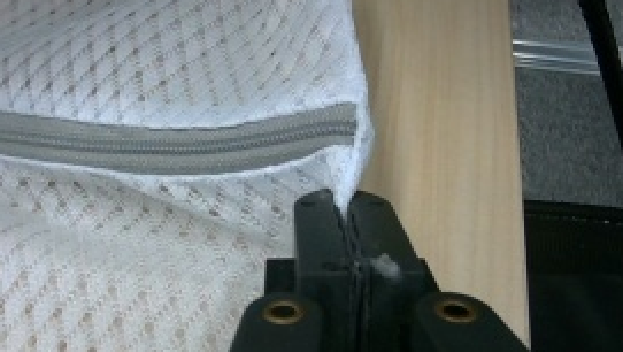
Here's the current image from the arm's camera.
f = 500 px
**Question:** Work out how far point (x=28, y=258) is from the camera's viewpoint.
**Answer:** 120 millimetres.

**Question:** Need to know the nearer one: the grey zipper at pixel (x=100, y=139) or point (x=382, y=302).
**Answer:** Point (x=382, y=302).

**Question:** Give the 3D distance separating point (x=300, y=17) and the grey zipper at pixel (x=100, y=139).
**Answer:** 78 millimetres.

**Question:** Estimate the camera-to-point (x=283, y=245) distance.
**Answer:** 120 millimetres.

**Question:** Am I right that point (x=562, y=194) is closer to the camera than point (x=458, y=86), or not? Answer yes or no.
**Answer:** No.

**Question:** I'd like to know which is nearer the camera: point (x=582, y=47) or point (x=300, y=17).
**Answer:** Point (x=300, y=17).

